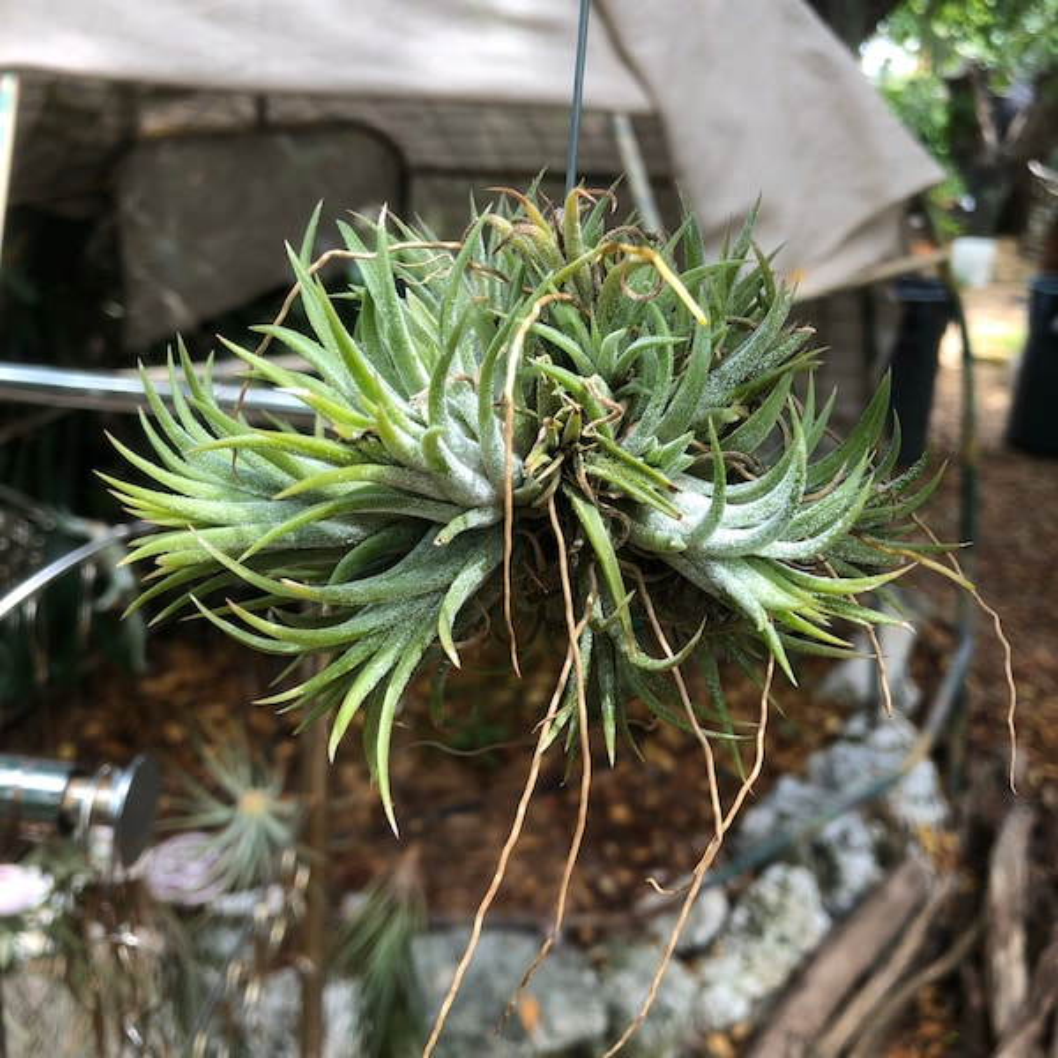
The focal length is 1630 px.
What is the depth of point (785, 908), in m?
2.00
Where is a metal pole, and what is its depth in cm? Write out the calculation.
Pixel: (635, 173)
Edges: (618, 115), (655, 233)
Span in pixels = √((655 - 618)² + (233 - 115)²) = 124 px
Actual span ≈ 12.2 cm
Distance = focal length · actual span / span in pixels = 1630 · 12.2 / 124 = 160.4 cm
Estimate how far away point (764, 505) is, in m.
0.90
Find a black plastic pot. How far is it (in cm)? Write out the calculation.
Pixel: (917, 358)
Edges: (907, 462), (924, 277)
Span in pixels = √((924 - 907)² + (462 - 277)²) = 186 px
Actual span ≈ 35.5 cm
Distance = focal length · actual span / span in pixels = 1630 · 35.5 / 186 = 311.1 cm
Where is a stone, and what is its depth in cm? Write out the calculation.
Pixel: (494, 986)
Edges: (417, 972), (607, 1020)
Span in pixels = √((607 - 417)² + (1020 - 972)²) = 196 px
Actual span ≈ 22.1 cm
Distance = focal length · actual span / span in pixels = 1630 · 22.1 / 196 = 183.8 cm
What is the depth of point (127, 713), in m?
2.33
